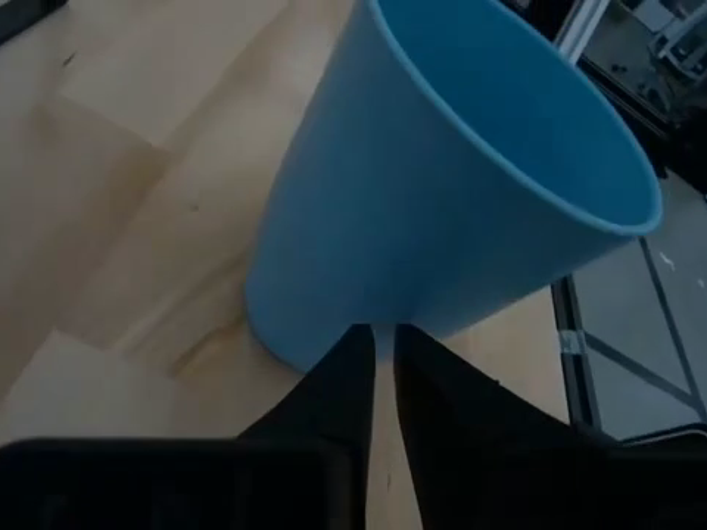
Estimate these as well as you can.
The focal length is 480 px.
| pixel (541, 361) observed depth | 226 millimetres. |
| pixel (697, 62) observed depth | 3591 millimetres. |
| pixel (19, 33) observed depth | 176 millimetres. |
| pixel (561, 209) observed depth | 79 millimetres. |
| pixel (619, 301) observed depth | 2126 millimetres. |
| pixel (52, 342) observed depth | 125 millimetres. |
